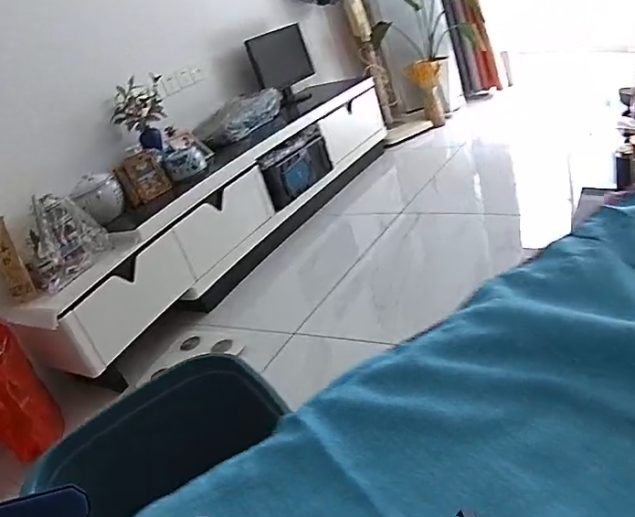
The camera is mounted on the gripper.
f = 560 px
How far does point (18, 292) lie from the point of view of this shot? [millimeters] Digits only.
1659
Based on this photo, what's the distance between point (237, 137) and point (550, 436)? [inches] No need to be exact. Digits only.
89
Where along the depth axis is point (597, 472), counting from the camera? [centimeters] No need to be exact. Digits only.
18
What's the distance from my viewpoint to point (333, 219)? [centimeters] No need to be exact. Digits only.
238
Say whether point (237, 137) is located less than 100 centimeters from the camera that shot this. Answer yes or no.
no
